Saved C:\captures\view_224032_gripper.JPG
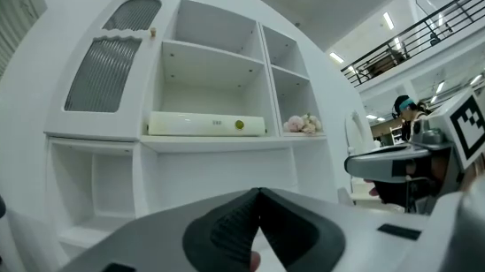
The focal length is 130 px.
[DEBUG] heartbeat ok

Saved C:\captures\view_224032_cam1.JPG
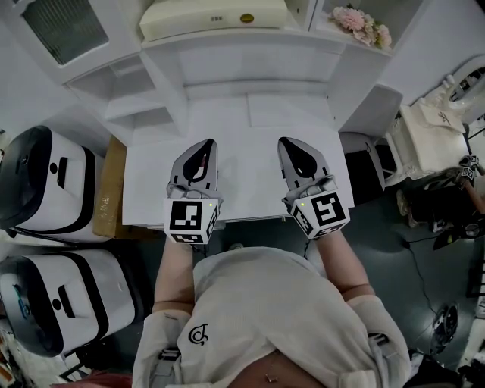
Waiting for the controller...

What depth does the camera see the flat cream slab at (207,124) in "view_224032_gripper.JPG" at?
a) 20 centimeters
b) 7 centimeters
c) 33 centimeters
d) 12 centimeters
c
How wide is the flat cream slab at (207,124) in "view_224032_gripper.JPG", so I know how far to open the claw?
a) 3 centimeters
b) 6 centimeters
b
